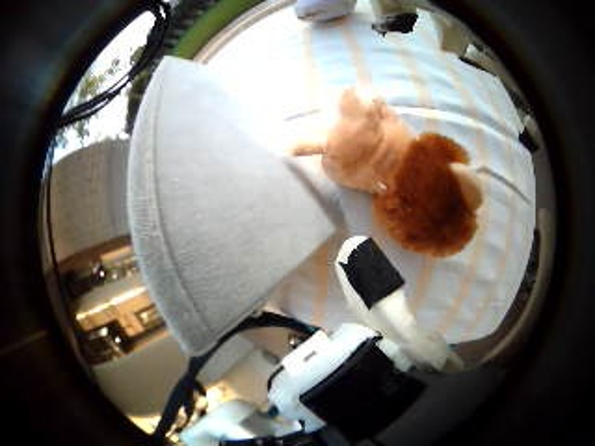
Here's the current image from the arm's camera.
1. Say the depth of pixel (309, 197).
11.5 centimeters
2. For this image, determine the depth of pixel (398, 255).
13.3 centimeters
3. How far off is pixel (185, 296) from pixel (320, 220)?
9.6 centimeters
4. Determine whether pixel (320, 220) or pixel (344, 140) is closer to the camera.
Pixel (344, 140)
5. Give me the range from the camera to pixel (302, 281).
20.7 centimeters
6. depth of pixel (307, 99)
14.7 centimeters
7. Tell me how far into the scene pixel (185, 296) sits, measured from the camera.
2.8 centimeters
